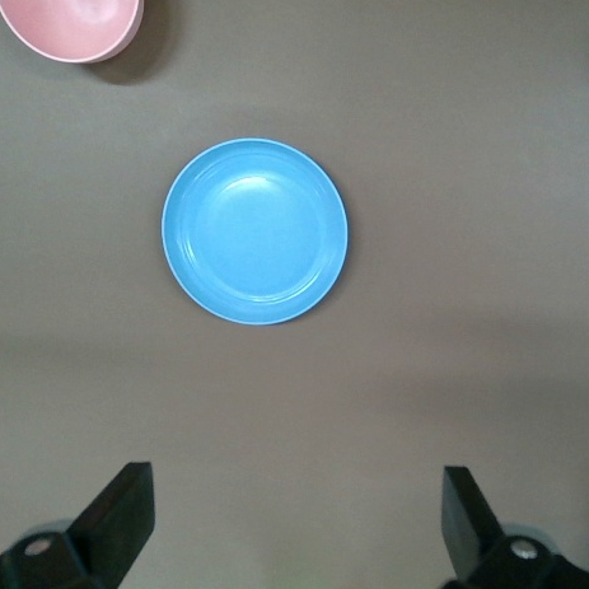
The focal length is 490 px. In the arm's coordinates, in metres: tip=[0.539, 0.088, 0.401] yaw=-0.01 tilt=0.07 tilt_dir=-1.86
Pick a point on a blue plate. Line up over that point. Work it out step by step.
Blue plate: at (253, 216)
Going straight down, the gripper lands at: (328, 287)
Offset right in the image ~ -0.081 m
Offset up in the image ~ 0.078 m
Image right, in the arm's axes = (cos(yaw), sin(yaw)) = (cos(-0.01), sin(-0.01)) = (1.000, -0.010)
Image up, in the arm's axes = (-sin(yaw), cos(yaw)) = (0.010, 1.000)
Move = offset right * image right + offset up * image up = -0.081 * (1.000, -0.010) + 0.078 * (0.010, 1.000) = (-0.080, 0.079) m
Target = tip + move = (0.539, 0.088) + (-0.080, 0.079) = (0.459, 0.167) m
Length of the move = sqrt((-0.080)**2 + 0.079**2) = 0.112 m
Lined up already (within 0.02 m)? 0.112 >= 0.02, so no
